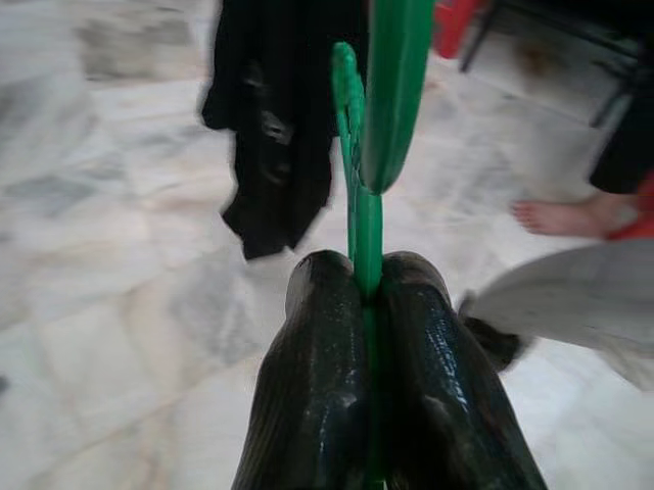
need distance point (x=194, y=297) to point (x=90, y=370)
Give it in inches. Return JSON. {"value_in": 9.1}
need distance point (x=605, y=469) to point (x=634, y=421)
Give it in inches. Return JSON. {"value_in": 4.9}
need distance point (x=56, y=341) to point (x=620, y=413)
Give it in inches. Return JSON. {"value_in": 45.6}
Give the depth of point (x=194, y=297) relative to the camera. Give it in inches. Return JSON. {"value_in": 33.7}
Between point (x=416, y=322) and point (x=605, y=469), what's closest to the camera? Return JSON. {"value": "point (x=416, y=322)"}
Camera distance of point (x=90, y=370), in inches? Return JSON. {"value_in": 31.2}
